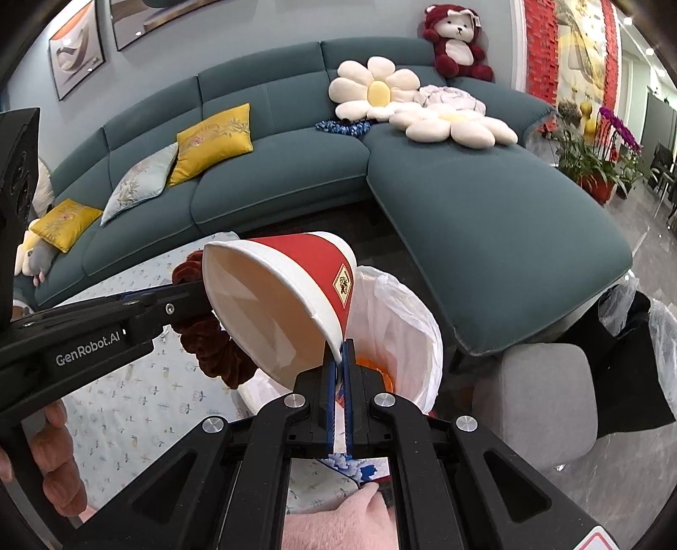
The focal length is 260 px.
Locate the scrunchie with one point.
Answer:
(212, 339)

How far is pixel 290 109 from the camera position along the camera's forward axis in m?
1.119

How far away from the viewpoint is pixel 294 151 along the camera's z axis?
901 millimetres

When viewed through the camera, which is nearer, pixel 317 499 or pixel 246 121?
pixel 317 499

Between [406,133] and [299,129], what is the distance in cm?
59.0

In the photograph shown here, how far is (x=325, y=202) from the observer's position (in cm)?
98.2

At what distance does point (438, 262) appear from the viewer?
21.04 inches

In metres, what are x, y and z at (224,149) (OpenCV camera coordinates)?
(-0.482, -0.562, 0.917)

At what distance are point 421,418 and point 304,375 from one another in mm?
48

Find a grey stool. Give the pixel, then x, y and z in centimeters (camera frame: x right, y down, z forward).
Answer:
(546, 394), at (41.8, 22.2, 37.5)

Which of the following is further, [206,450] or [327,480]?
[327,480]

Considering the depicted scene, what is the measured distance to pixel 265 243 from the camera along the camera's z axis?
0.112 meters

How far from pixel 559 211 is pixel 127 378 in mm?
1054

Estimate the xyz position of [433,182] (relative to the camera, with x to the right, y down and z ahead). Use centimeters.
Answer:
(24.7, -26.9, 62.8)

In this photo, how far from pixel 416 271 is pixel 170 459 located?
99.3 centimetres

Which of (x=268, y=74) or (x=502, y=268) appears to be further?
(x=268, y=74)

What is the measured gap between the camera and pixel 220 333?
5.72 inches

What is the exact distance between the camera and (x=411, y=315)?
328 mm

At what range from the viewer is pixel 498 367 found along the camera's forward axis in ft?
1.505
